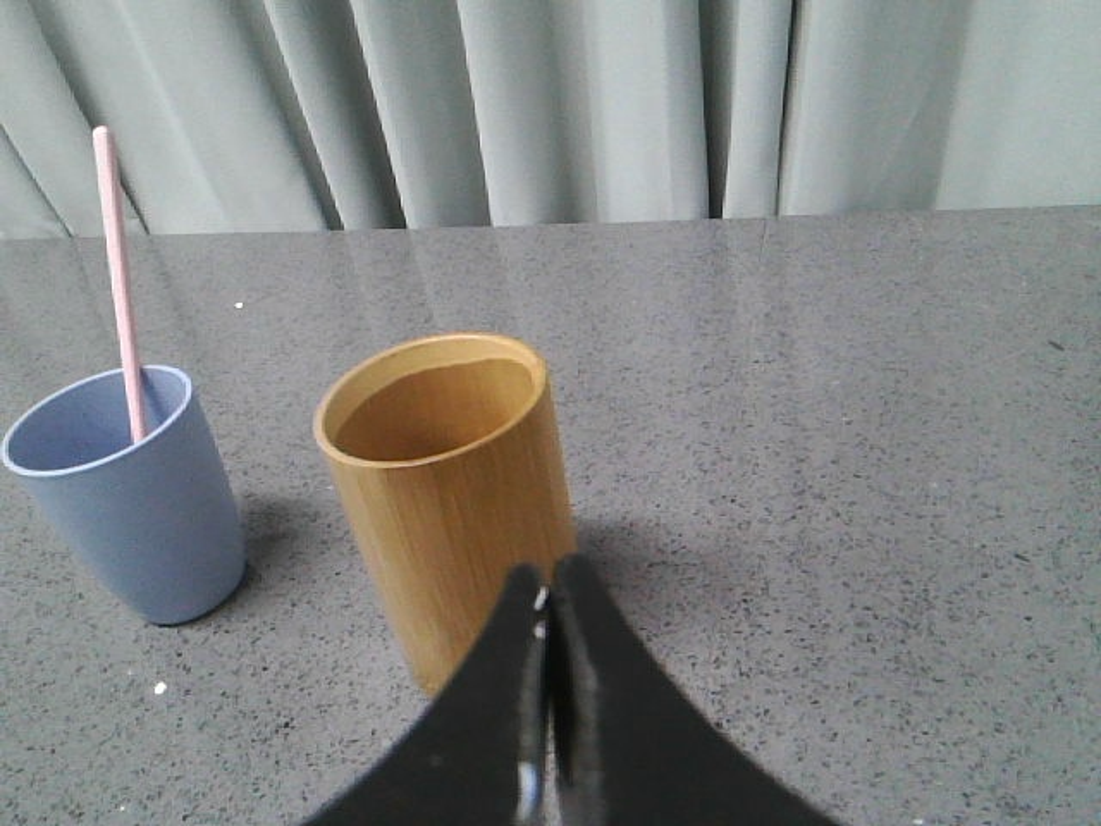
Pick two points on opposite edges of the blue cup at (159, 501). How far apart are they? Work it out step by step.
Physical size ≈ 12.0 cm
Edge pixels: (70, 385), (230, 594)
Apparent size = sqrt((230 - 70)^2 + (594 - 385)^2) = 263 px
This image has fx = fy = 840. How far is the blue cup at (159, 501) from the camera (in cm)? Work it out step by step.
Depth = focal length * physical size / apparent size = 840 * 12.0 / 263 = 38.3 cm
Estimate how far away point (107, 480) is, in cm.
33.7
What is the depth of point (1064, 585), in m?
0.344
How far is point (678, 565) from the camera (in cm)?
38.4
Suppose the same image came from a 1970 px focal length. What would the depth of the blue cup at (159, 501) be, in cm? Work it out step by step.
Depth = focal length * physical size / apparent size = 1970 * 12.0 / 263 = 89.9 cm
